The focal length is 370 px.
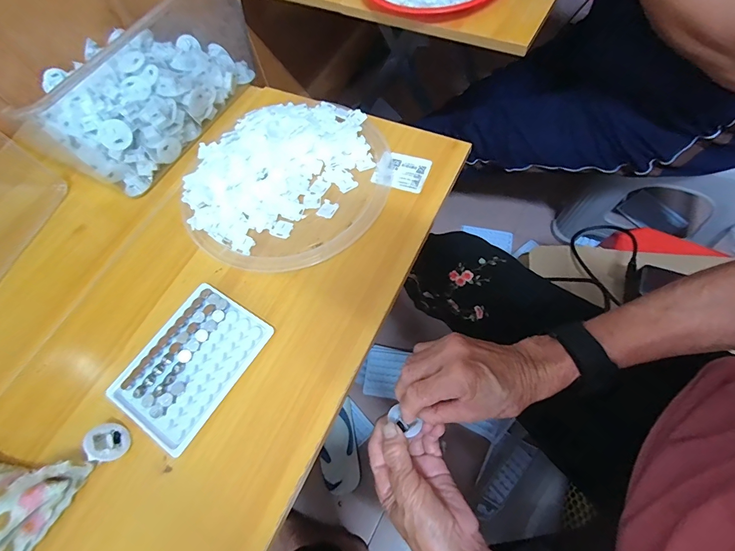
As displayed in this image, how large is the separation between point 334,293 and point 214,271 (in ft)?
0.427

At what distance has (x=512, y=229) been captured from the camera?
0.902 m

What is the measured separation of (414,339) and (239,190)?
523 millimetres

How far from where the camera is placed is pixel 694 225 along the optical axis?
0.829 meters

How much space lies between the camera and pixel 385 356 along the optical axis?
76.6 centimetres

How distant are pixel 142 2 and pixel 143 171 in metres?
0.318

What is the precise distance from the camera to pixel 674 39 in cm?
42.1

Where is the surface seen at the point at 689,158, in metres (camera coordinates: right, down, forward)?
(0.471, -0.172, 0.536)

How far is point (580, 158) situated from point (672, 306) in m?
0.399

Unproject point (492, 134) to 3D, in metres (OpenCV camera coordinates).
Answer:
(0.221, -0.249, 0.646)

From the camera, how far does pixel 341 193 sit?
40.7cm

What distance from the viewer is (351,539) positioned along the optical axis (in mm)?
652

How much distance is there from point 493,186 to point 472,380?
0.757 meters

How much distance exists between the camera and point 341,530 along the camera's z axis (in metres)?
0.670

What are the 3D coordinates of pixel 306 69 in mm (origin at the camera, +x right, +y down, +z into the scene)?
(-156, -522, 930)

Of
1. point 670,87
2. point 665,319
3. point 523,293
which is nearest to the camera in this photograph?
point 665,319

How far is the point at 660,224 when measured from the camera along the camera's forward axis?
850 millimetres

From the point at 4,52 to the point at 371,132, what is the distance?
0.483m

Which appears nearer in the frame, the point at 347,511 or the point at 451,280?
the point at 451,280

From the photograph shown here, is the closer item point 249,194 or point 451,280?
point 249,194

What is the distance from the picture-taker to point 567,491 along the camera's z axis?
407 millimetres

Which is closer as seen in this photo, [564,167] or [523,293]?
[523,293]

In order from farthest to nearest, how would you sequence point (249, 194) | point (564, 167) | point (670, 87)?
point (564, 167) > point (670, 87) > point (249, 194)
